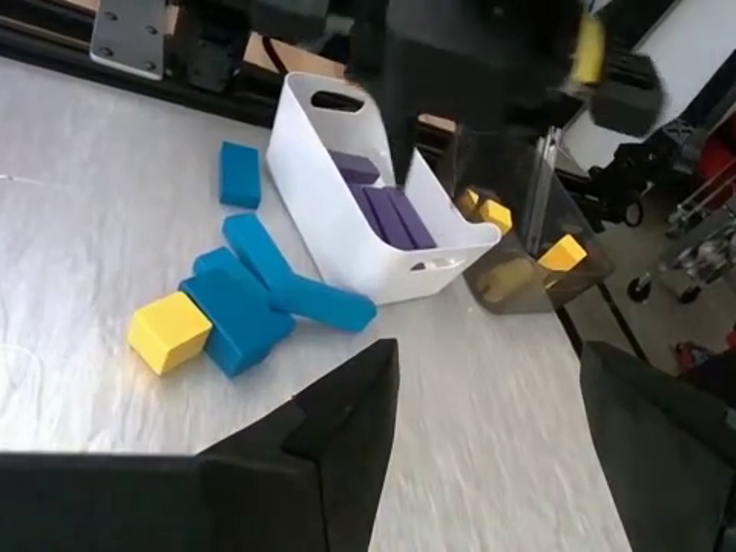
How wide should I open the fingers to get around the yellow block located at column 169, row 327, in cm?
3.9 centimeters
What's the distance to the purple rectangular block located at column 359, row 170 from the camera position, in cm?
48.9 centimeters
